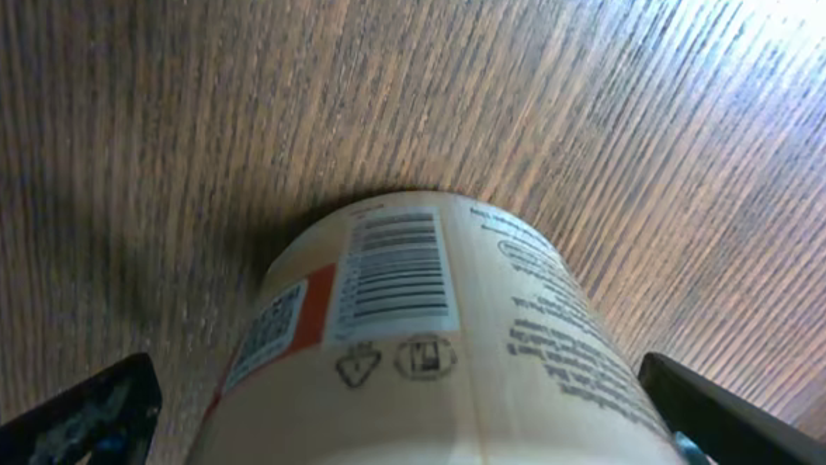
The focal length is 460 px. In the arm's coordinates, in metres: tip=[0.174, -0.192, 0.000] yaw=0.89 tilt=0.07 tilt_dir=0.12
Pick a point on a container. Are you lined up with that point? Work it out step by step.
Container: pixel (426, 354)
Going straight down, the gripper lands at: (398, 334)
Error right in the image ≈ 0.002 m
Error up in the image ≈ 0.037 m (measured parallel to the ground, though from here the point appears below the landing spot)
Image right, in the arm's axes = (cos(yaw), sin(yaw)) = (cos(0.89), sin(0.89)) = (0.629, 0.777)
Image up, in the arm's axes = (-sin(yaw), cos(yaw)) = (-0.777, 0.629)
Move = error right × image right + error up × image up = 0.002 × (0.629, 0.777) + 0.037 × (-0.777, 0.629) = (-0.027, 0.025) m
New position = tip + move = (0.174, -0.192) + (-0.027, 0.025) = (0.147, -0.167) m
Distance to move = √((-0.027)² + 0.025²) = 0.037 m
Lined up (within 0.02 m)? 0.037 ≥ 0.02, so no
